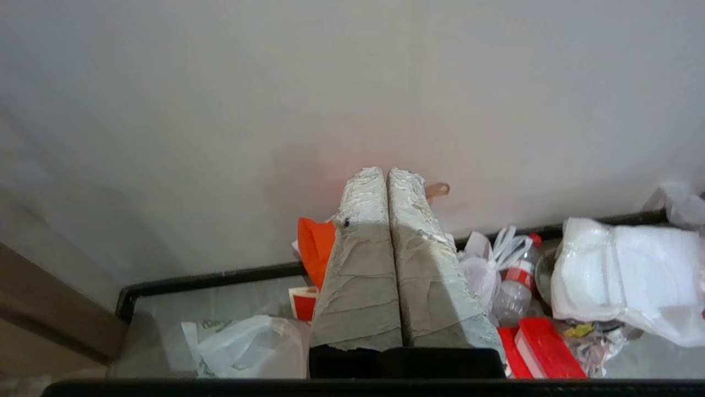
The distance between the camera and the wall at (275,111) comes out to 50.5 cm.
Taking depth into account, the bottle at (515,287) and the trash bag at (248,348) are 52.6 cm apart.
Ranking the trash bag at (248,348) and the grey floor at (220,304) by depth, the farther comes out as the grey floor.
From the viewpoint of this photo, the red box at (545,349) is 64.0 cm away.
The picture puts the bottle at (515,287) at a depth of 72.8 cm.
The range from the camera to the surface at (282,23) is 41.7 cm.
